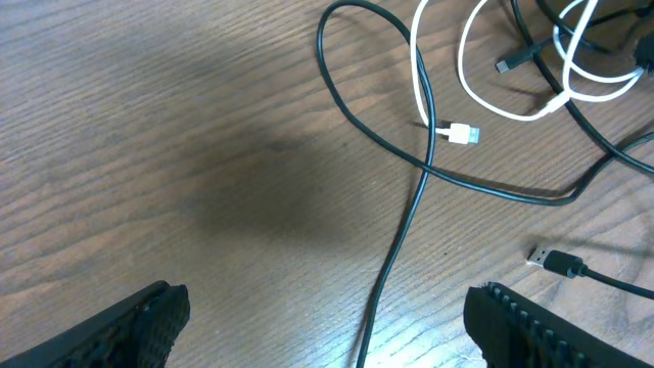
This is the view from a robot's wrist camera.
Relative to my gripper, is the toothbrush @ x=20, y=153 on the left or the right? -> not found
Is a white plug in the frame? -> yes
